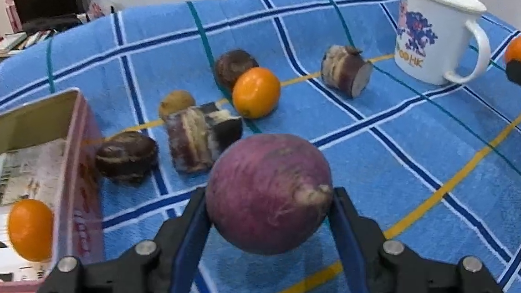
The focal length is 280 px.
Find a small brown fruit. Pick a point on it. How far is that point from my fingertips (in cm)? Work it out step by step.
Where the fingertips would meet: pixel (269, 196), depth ≈ 13.1 cm
Small brown fruit: pixel (176, 102), depth ≈ 20.2 cm
Ahead = object depth - fingertip depth = 20.2 - 13.1 = 7.1 cm
Right of the fingertips ≈ -7.0 cm
Down from the fingertips ≈ -5.1 cm
Straight-line distance = √(ahead² + right² + down²) = √(7.1² + (-7.0)² + (-5.1)²) = 11.2 cm
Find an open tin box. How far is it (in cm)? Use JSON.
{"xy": [81, 158], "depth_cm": 14.5}
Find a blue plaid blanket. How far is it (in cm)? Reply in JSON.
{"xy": [414, 177], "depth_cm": 17.0}
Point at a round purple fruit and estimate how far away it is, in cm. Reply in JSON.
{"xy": [269, 192], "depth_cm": 8.6}
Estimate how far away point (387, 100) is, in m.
0.23
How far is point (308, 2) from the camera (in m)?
0.28
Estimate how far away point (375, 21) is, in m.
0.31
